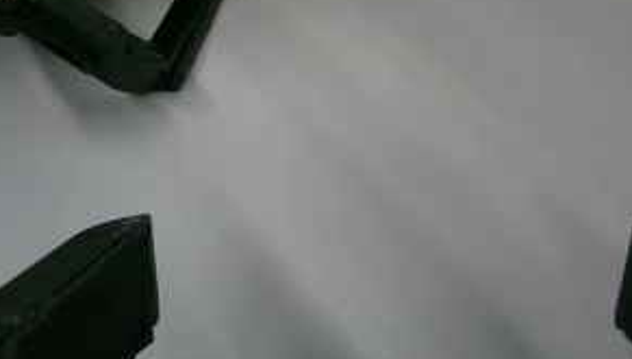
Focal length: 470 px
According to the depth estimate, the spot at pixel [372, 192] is 14.9 centimeters from the camera.
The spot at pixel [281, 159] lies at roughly 16.1 centimeters from the camera.
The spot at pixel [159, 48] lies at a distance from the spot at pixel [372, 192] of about 10.1 centimeters.
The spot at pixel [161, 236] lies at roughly 15.2 centimeters from the camera.
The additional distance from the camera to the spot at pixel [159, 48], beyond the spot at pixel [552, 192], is 4.6 centimeters.
